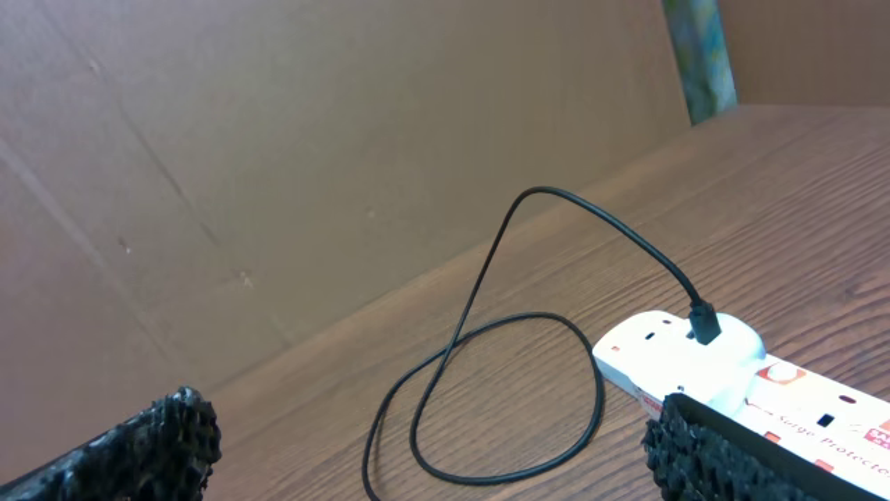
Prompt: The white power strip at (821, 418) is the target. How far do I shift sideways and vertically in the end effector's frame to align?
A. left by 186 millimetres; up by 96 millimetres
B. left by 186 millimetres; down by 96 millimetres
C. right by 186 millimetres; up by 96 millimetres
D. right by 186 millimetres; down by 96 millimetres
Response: D. right by 186 millimetres; down by 96 millimetres

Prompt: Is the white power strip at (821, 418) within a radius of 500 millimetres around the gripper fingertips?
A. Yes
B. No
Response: A. Yes

